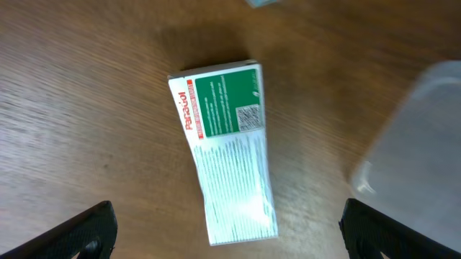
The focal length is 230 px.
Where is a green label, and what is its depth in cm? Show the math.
Location: (227, 91)
Opposite edges: (200, 108), (259, 98)
Span in the image = √((259 − 200)² + (108 − 98)²) = 60 px
Actual span ≈ 3.4 cm
Depth = focal length × actual span / span in the image = 230 × 3.4 / 60 = 13.0 cm
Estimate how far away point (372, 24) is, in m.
0.145
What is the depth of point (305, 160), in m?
0.179
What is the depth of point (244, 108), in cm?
13.2
